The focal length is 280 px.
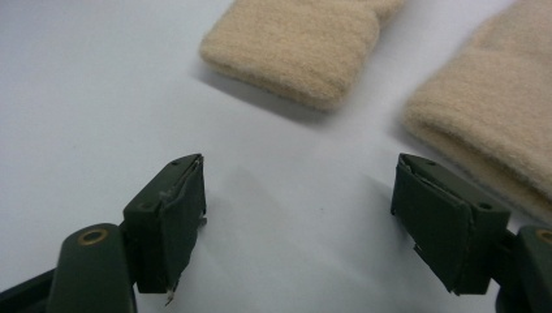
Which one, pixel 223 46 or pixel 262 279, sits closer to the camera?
pixel 262 279

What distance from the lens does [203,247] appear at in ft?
0.329

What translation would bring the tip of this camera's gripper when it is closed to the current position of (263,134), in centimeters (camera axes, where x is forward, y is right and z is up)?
(1.0, -1.4, 1.8)

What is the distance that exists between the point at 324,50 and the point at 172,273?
3.84 inches

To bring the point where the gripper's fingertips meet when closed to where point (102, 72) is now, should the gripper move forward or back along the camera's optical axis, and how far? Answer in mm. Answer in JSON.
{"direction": "forward", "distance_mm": 29}

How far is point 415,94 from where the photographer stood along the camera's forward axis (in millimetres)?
116

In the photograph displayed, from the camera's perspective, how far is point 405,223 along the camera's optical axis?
85 mm

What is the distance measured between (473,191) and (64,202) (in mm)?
136

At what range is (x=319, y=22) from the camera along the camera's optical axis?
123mm

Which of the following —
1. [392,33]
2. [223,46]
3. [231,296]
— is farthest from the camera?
[392,33]

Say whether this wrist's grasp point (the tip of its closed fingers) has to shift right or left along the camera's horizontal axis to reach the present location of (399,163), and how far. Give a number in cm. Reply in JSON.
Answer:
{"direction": "right", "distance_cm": 3.0}

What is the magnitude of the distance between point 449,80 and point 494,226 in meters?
0.075

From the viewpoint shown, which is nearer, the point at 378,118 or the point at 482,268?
the point at 482,268

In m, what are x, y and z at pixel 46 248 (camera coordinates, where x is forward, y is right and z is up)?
(0.100, -0.082, -0.033)

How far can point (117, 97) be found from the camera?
0.133 m

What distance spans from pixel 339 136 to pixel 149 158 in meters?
0.081

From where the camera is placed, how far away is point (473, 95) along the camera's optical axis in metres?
0.109

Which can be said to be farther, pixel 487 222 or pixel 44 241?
pixel 44 241

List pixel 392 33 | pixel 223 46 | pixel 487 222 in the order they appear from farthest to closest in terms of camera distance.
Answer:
pixel 392 33 > pixel 223 46 > pixel 487 222

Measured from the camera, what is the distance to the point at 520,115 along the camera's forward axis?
10.3cm

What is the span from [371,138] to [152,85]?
0.345 feet

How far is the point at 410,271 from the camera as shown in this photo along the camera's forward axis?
0.097 metres

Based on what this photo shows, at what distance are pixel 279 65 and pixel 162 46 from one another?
7.5cm

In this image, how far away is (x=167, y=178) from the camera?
75 millimetres

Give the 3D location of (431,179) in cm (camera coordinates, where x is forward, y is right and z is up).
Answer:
(7.6, 4.2, -0.6)

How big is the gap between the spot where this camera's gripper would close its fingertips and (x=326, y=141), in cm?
2.2

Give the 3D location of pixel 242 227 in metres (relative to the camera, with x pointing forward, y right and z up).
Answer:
(0.104, -0.012, -0.026)
